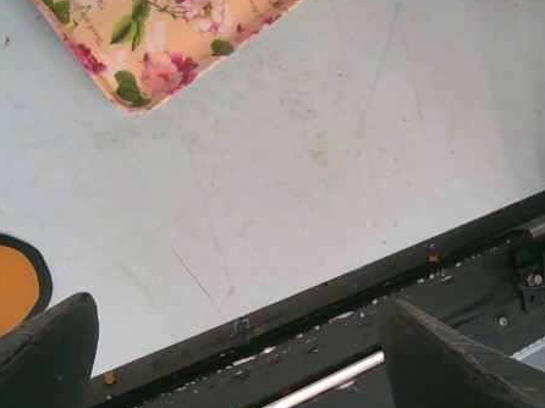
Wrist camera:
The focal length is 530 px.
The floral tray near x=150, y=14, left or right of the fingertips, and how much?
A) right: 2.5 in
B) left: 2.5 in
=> B) left: 2.5 in
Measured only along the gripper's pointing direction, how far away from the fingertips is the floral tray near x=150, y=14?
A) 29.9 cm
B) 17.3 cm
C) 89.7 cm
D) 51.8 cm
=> A) 29.9 cm
